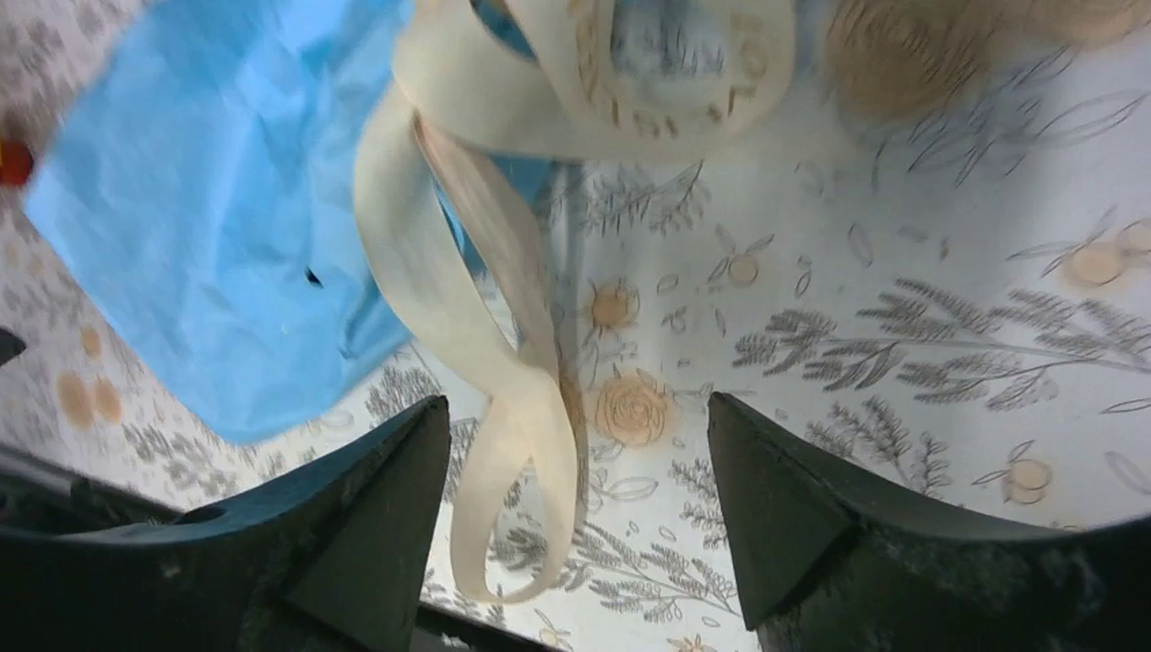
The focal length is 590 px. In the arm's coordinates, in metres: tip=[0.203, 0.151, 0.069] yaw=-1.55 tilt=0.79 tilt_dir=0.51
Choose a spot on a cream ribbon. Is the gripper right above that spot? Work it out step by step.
Cream ribbon: at (473, 98)
Where the gripper would land: (659, 352)
Offset right in the image ≈ -0.020 m
Offset up in the image ≈ 0.073 m
Image right, in the arm's axes = (cos(yaw), sin(yaw)) = (cos(-1.55), sin(-1.55)) = (0.021, -1.000)
Image up, in the arm's axes = (-sin(yaw), cos(yaw)) = (1.000, 0.021)
Move = offset right × image right + offset up × image up = -0.020 × (0.021, -1.000) + 0.073 × (1.000, 0.021) = (0.073, 0.022) m
Goal = tip + move = (0.203, 0.151) + (0.073, 0.022) = (0.276, 0.173) m
Length of the move = √(0.073² + 0.022²) = 0.076 m
Lined up (within 0.02 m)? 0.076 ≥ 0.02, so no
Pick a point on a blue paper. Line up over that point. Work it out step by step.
Blue paper: at (189, 197)
Where the gripper would land: (659, 352)
Offset right in the image ≈ -0.156 m
Offset up in the image ≈ 0.054 m
Image right, in the arm's axes = (cos(yaw), sin(yaw)) = (cos(-1.55), sin(-1.55)) = (0.021, -1.000)
Image up, in the arm's axes = (-sin(yaw), cos(yaw)) = (1.000, 0.021)
Move = offset right × image right + offset up × image up = -0.156 × (0.021, -1.000) + 0.054 × (1.000, 0.021) = (0.051, 0.157) m
Goal = tip + move = (0.203, 0.151) + (0.051, 0.157) = (0.254, 0.308) m
Length of the move = √(0.051² + 0.157²) = 0.165 m
Lined up already (within 0.02 m)? 0.165 ≥ 0.02, so no
